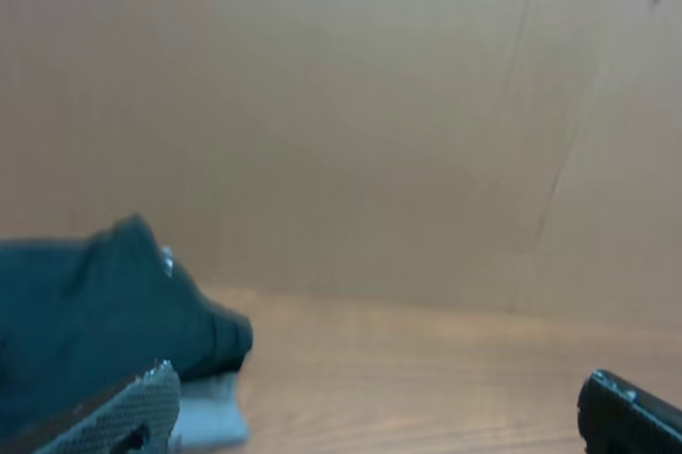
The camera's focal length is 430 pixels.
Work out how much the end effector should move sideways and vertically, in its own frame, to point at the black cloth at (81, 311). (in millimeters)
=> Left 248mm, down 136mm.
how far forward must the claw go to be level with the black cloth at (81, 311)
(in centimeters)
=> Roughly 21.2cm.
